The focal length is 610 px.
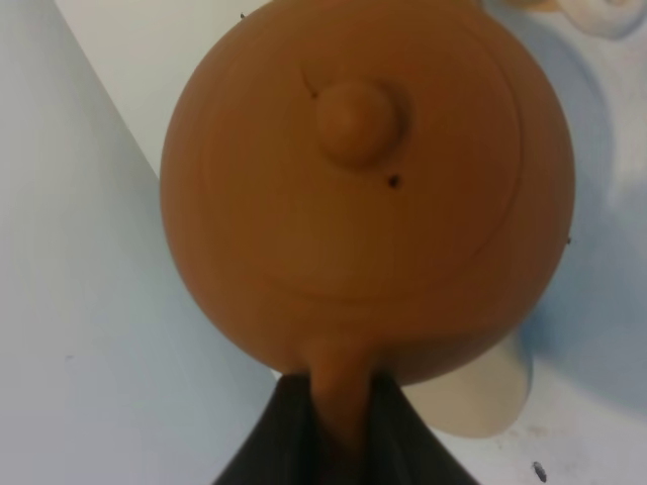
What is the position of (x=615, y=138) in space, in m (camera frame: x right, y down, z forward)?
(0.079, -0.027, 0.167)

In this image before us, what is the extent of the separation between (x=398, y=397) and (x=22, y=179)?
391 millimetres

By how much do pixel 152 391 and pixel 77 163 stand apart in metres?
0.179

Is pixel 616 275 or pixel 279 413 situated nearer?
pixel 279 413

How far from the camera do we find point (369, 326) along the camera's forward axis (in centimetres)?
10.3

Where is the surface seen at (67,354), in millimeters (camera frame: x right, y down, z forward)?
(-180, 83, 440)

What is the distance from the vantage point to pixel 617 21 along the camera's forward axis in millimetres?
148

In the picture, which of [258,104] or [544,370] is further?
[544,370]

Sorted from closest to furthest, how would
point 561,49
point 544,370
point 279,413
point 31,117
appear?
point 279,413, point 561,49, point 544,370, point 31,117

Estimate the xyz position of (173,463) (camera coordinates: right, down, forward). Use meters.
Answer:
(-0.115, 0.174, 0.479)

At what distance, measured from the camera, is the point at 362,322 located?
0.338ft

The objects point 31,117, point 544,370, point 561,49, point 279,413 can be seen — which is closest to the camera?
point 279,413

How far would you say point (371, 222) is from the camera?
10.4cm

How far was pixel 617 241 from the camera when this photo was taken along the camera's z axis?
0.186m

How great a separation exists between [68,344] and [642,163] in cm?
39.3

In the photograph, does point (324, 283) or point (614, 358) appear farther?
point (614, 358)

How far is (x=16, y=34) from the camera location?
40.1cm

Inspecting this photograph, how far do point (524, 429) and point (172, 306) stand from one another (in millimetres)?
295

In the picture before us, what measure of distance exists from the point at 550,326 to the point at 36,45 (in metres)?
0.362

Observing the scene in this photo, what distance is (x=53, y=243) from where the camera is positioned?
0.428 meters

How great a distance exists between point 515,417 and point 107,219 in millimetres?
313

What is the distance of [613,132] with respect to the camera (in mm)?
166

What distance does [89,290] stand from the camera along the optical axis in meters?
0.445
